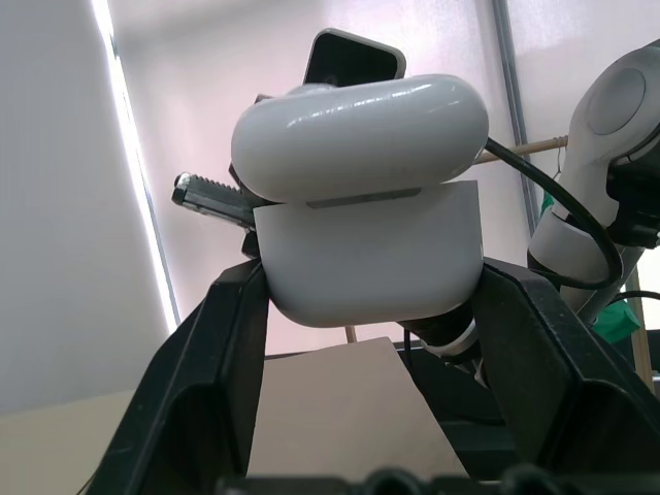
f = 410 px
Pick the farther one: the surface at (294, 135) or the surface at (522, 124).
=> the surface at (522, 124)
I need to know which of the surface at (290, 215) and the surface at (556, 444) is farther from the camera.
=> the surface at (290, 215)
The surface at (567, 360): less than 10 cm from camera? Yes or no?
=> yes
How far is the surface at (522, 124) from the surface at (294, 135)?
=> 116.5 cm
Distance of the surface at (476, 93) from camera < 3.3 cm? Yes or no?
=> no
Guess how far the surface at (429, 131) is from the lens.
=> 7.1 cm
